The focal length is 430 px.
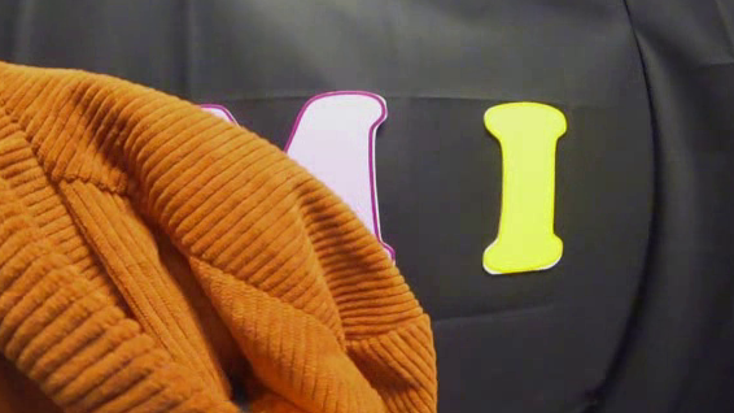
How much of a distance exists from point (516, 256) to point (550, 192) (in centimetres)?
12.2

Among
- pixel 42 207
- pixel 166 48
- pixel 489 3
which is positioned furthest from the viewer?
pixel 489 3

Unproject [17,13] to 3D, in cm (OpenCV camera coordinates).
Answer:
(-58.7, -41.0, 46.7)

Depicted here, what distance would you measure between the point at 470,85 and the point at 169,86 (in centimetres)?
44.8

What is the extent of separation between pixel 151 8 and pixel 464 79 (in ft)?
1.643

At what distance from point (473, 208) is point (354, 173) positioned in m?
0.187

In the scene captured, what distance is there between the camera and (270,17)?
21.46 inches

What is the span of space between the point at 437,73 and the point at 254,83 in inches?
10.61

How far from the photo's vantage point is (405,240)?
0.585 meters

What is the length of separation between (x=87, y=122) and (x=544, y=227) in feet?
2.131

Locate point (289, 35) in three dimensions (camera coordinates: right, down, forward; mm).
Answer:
(-96, -280, 550)

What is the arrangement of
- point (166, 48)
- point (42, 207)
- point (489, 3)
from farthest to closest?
1. point (489, 3)
2. point (166, 48)
3. point (42, 207)

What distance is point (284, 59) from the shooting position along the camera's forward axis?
55.0cm

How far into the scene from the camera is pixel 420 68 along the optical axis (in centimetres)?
58.0

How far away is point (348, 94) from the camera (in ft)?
1.845

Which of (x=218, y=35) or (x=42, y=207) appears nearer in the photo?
(x=42, y=207)

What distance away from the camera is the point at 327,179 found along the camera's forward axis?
1.846ft

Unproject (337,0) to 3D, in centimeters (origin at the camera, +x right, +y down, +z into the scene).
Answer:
(-2.0, -34.8, 56.0)

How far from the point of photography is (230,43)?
1.763 feet

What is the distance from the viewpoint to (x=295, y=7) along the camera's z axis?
55.1cm

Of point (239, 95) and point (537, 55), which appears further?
point (537, 55)

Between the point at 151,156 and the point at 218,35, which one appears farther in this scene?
the point at 218,35

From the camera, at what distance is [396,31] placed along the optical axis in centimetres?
57.4
